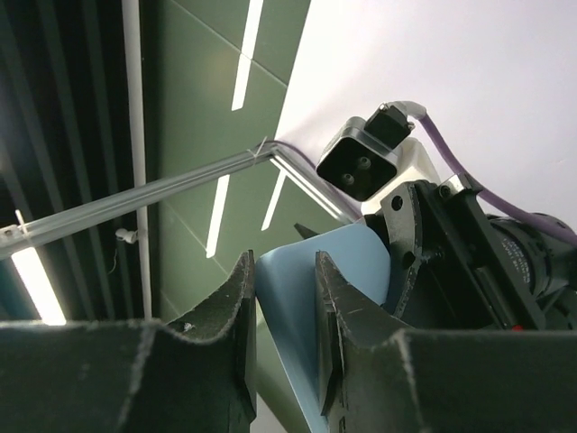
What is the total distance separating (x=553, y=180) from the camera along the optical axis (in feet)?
1.697

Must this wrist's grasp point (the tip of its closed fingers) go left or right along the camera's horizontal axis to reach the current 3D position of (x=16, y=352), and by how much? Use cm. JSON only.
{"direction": "left", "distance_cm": 2.5}

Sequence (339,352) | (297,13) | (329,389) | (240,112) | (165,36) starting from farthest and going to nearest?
1. (165,36)
2. (240,112)
3. (297,13)
4. (329,389)
5. (339,352)

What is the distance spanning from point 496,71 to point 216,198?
54.11 inches

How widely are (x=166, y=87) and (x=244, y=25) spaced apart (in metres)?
0.673

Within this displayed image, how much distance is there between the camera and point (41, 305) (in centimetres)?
274.8

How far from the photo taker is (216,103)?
4.542 feet

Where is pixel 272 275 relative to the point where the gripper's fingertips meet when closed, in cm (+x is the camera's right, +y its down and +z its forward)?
(-0.6, 0.5, -1.3)

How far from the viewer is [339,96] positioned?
0.727 meters

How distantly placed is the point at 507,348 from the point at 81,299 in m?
3.646

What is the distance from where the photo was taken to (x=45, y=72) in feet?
5.184

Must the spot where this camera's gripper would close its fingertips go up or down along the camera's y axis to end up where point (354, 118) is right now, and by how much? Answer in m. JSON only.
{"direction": "up", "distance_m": 0.079}

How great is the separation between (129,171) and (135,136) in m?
0.371

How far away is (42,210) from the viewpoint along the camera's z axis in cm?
222.5

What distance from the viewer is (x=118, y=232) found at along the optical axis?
286.4 centimetres

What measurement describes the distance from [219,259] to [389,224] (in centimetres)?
189.3

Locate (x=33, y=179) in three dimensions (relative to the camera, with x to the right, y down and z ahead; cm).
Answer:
(-149.0, -22.9, 200.7)

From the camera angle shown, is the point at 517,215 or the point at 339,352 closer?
the point at 339,352

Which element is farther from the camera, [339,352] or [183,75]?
[183,75]

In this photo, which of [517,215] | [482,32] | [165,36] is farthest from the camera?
[165,36]

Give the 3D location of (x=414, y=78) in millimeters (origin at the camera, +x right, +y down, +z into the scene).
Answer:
(209, -242, 602)

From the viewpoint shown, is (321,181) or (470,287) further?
(321,181)

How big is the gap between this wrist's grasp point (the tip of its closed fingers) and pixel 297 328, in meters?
0.031

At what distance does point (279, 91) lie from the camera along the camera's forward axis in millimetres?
1105

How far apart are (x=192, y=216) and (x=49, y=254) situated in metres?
1.432

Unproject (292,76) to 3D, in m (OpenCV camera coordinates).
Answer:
(0.000, -0.322, 0.795)

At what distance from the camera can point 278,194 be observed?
1.339 m
